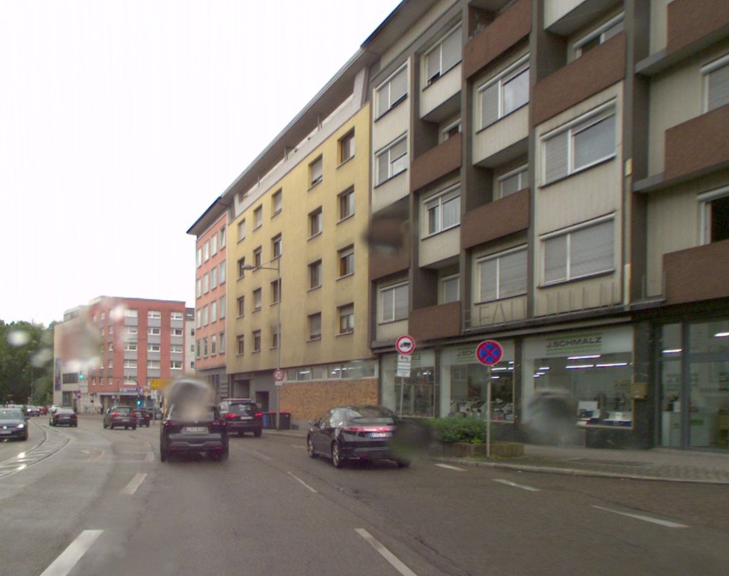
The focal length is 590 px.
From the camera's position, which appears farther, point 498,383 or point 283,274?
point 283,274

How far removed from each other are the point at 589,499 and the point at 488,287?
1275 cm

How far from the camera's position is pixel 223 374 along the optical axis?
1813 inches

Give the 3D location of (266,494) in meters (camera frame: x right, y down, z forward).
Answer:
(-1.60, 3.31, 9.23)

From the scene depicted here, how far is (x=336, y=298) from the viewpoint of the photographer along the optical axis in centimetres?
2996

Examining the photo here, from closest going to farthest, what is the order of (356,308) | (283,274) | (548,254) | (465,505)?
1. (465,505)
2. (548,254)
3. (356,308)
4. (283,274)

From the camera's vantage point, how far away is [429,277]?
81.8 ft

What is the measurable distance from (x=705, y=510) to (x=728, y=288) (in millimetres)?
7591

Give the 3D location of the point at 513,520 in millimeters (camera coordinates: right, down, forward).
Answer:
(1782, 2846, 7538)

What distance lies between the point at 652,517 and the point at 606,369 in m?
24.3

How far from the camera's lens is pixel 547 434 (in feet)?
62.2

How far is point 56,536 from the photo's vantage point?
5736 millimetres

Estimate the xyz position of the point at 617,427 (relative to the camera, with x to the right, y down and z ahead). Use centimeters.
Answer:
(639, 372, 1709)

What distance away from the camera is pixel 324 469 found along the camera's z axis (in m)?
12.9

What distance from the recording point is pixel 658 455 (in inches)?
588

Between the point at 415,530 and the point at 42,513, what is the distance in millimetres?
4997

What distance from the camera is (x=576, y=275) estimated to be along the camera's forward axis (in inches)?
726

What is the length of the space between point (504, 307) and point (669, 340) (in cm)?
476

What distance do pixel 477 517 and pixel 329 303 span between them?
23173 millimetres

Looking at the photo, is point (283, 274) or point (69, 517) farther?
point (283, 274)

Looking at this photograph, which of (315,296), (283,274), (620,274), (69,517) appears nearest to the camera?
(69,517)

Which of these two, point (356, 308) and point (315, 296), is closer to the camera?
point (356, 308)

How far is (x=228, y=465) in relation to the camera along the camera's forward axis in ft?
44.1
